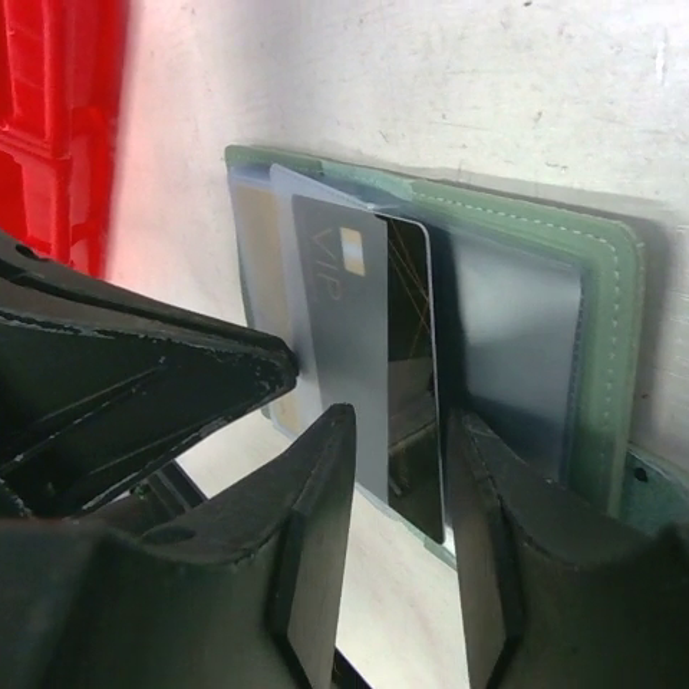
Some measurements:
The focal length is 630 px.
- How far is the red three-compartment tray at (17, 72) beyond where the jaws currently end, along the gripper axis, in centimeters?
- 19.2 cm.
- Is the tool tip left of the red three-compartment tray?
- No.
